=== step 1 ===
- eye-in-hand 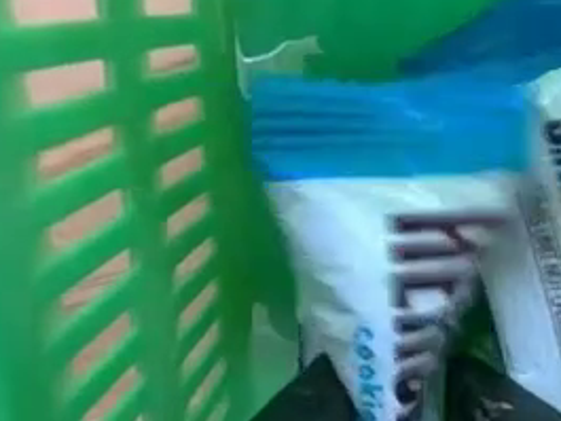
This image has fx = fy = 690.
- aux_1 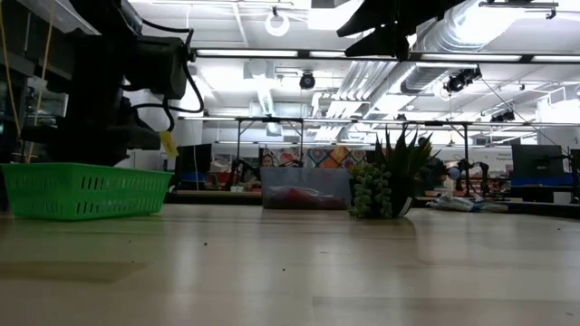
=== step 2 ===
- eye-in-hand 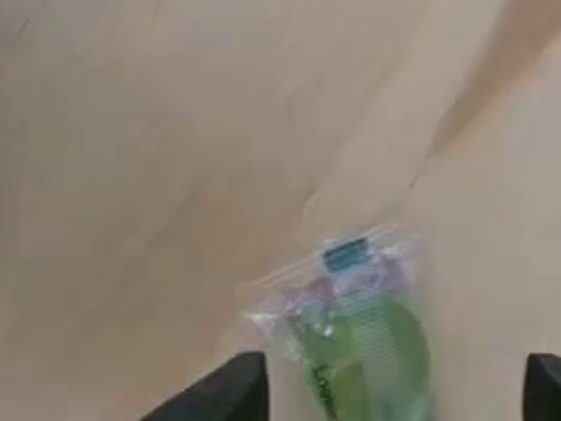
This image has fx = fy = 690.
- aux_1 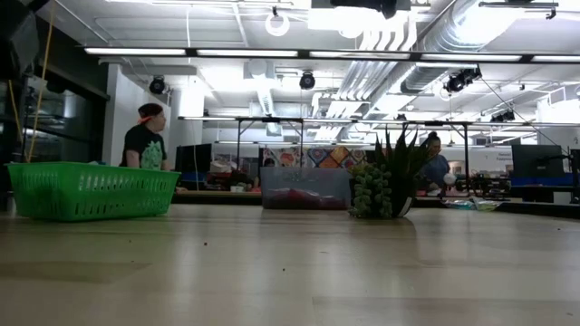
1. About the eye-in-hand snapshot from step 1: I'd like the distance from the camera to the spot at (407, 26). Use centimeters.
Depth: 9.8 cm.
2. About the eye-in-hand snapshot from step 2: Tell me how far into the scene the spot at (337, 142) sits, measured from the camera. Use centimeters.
Maybe 13.5 cm.
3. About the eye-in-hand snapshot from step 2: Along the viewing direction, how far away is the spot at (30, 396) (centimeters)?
12.5 cm.
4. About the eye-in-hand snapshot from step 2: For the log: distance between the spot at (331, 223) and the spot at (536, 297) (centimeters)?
approx 5.5 cm
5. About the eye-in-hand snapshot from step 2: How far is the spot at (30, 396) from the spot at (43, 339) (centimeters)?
Roughly 1.1 cm.
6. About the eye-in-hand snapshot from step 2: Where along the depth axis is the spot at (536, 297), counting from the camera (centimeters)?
Its depth is about 15.3 cm.
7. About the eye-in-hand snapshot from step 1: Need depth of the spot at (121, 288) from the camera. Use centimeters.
Estimated at 7.9 cm.
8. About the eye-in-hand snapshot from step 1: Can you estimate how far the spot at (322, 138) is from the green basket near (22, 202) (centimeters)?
About 3.3 cm, straight-line.
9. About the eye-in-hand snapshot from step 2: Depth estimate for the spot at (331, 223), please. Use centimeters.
13.7 cm.
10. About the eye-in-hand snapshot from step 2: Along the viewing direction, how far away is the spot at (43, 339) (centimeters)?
The depth is 12.5 cm.
